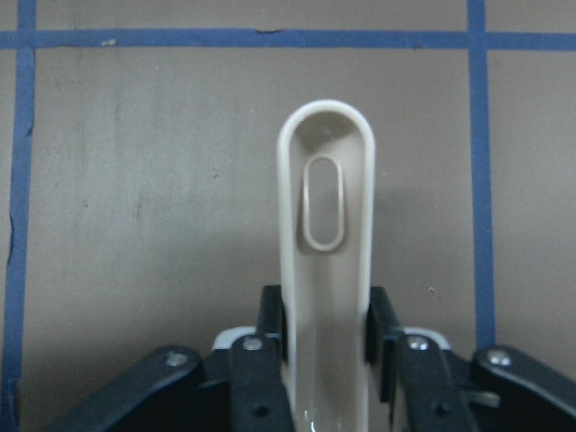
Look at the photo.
Q: How far is pixel [67, 63] from me, looking through this camera?
A: About 22.2 centimeters.
Q: Let me know whether pixel [139, 231] is farther from the camera than 12 centimeters.
A: yes
Q: Which has the larger depth value, pixel [278, 157] or pixel [535, 214]?
A: Pixel [535, 214] is more distant.
Q: depth of pixel [105, 367]
A: It's roughly 21.1 centimeters from the lens.
